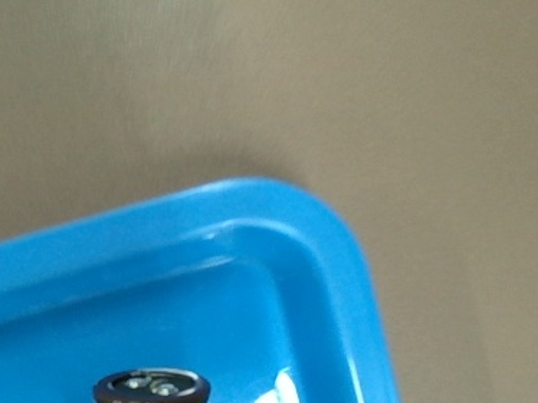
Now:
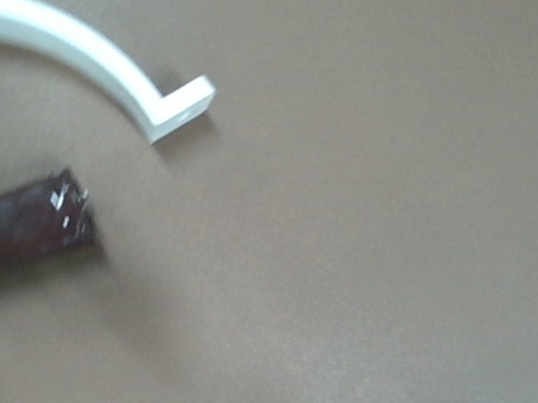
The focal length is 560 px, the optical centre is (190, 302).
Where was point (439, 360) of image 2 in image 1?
[269, 75]
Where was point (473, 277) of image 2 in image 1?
out of view
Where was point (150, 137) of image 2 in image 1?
out of view
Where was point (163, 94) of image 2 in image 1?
out of view
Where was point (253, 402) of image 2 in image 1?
[23, 30]
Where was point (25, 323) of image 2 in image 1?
out of view
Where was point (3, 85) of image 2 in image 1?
out of view
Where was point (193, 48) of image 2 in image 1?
out of view
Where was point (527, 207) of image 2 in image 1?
out of view
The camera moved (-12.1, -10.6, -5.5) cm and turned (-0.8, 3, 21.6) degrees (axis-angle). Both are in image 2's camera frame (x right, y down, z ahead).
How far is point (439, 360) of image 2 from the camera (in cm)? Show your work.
In image 1: (269, 75)
Lens distortion: small
Without the rotation = (269, 75) rotated by (0.8, -3, -21.6) degrees = (150, 59)
Disparity in y = 59 − 360 = -301 px
Pixels from centre = 59 − 302 = -243 px
Depth = (focal length × move down − pixels from centre × move ahead) ÷ disparity = (560 × (-10.6) − (-243) × (-5.5)) ÷ (-301) = (-5936 − 1336.5) ÷ (-301) = -7272.5 ÷ (-301) = 24.2 cm
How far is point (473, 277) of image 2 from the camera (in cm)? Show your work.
In image 1: out of view, so can't triangulate
Estimated depth ≈ 23.8 cm
